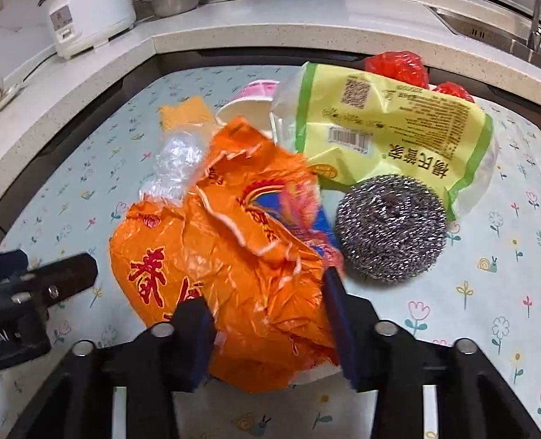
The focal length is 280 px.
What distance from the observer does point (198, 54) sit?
1.435ft

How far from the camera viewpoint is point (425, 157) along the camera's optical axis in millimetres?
180

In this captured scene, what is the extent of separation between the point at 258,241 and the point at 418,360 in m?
0.078

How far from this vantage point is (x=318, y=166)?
20.1cm

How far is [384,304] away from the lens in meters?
0.159

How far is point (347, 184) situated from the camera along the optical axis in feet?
0.681

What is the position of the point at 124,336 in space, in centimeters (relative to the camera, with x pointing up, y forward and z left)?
(-8.2, 16.2, 10.0)

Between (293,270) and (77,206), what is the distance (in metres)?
0.260

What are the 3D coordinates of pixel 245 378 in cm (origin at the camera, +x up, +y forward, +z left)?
(-7.5, 11.7, 1.2)

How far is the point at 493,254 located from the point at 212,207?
20.6cm

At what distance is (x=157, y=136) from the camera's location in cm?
30.7

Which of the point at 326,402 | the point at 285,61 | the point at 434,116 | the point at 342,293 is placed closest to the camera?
the point at 342,293

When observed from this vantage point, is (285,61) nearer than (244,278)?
No

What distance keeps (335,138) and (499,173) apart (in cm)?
18.9

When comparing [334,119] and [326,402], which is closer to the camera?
[326,402]

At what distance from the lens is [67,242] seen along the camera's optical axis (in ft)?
0.724

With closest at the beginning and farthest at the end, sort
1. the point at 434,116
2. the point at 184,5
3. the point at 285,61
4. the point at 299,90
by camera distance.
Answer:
the point at 434,116, the point at 299,90, the point at 285,61, the point at 184,5

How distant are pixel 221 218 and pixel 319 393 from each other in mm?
109

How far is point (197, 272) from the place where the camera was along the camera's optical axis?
12.4 cm

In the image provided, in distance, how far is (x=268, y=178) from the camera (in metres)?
0.147

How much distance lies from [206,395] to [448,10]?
3.427 feet

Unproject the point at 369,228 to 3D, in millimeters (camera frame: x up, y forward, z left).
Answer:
(-6, 152, -56)

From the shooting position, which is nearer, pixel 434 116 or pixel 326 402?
pixel 326 402
